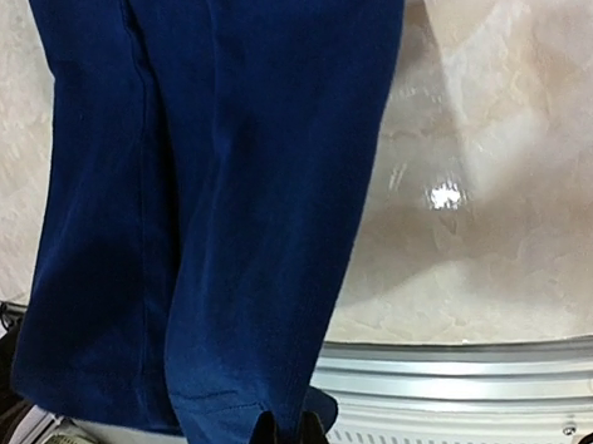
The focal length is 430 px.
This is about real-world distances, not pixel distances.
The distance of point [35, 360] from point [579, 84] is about 28.8 centimetres.
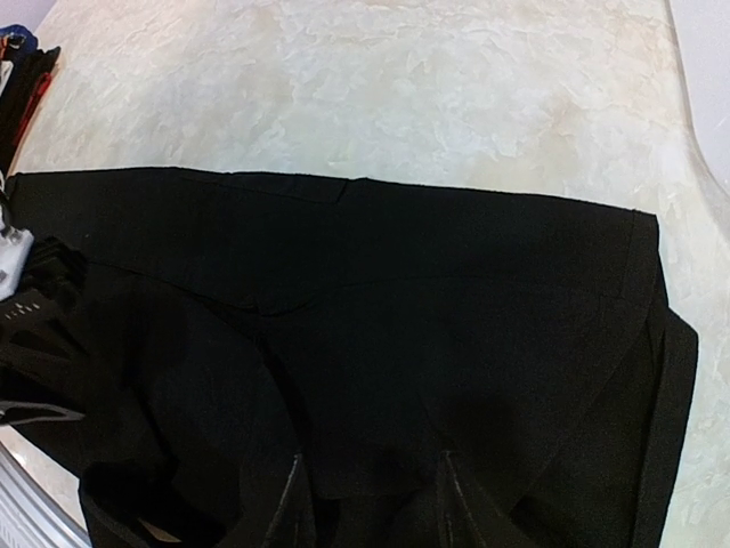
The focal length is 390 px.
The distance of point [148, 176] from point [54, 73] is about 33.1 centimetres.
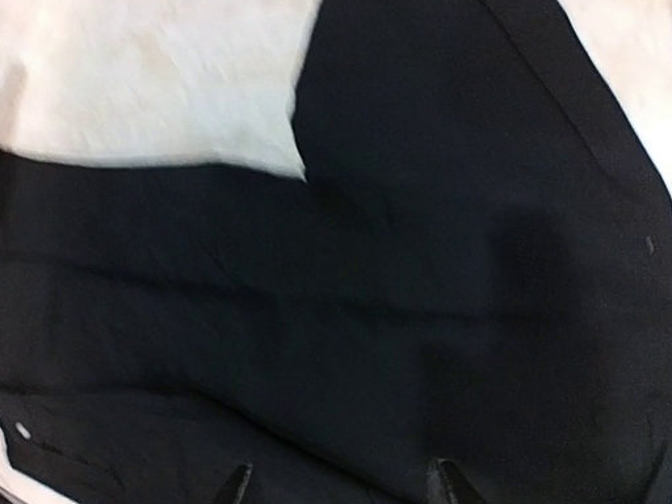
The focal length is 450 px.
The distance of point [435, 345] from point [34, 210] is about 35.0 centimetres.
